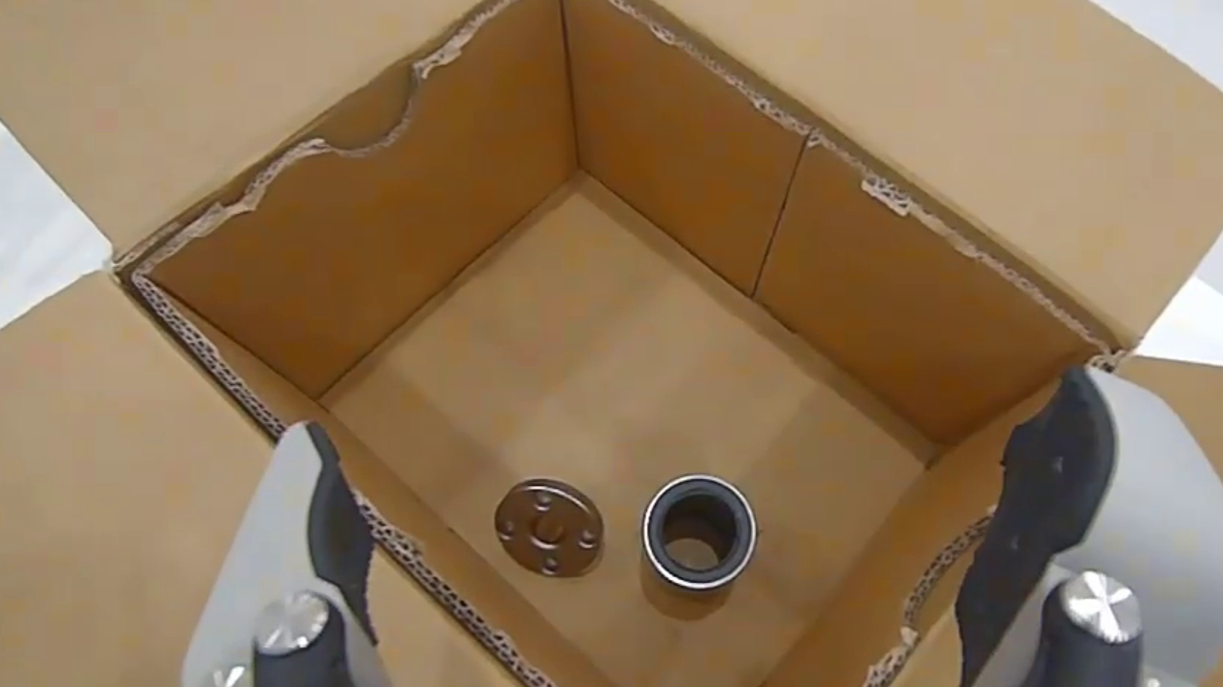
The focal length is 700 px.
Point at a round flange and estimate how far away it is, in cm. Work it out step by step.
Pixel: (548, 528)
Endpoints: (495, 512), (601, 542)
Span in pixels = sqrt((601 - 495)**2 + (542 - 512)**2) = 110 px
Actual span ~ 5.5 cm
Depth = focal length * actual span / span in pixels = 700 * 5.5 / 110 = 35.0 cm
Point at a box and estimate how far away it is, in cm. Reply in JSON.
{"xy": [777, 185], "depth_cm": 33.4}
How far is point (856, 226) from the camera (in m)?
0.319
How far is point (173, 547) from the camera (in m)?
0.207
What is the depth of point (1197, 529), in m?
0.079
